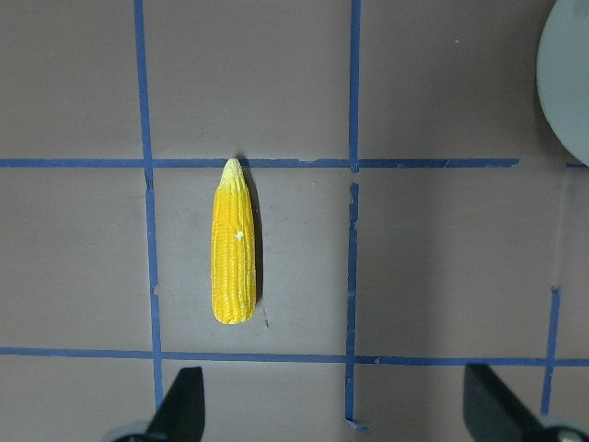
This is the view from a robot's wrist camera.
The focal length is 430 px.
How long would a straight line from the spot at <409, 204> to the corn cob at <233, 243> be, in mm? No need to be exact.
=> 206 mm.
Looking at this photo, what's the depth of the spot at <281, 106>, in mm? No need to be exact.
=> 478 mm.
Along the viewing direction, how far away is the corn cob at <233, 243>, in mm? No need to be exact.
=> 472 mm.
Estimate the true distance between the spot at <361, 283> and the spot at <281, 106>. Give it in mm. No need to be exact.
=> 226 mm.
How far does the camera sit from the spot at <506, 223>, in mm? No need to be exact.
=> 488 mm.
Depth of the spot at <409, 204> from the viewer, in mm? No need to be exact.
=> 489 mm.
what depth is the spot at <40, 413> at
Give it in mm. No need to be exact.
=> 555 mm.
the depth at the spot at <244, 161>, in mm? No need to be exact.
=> 491 mm.
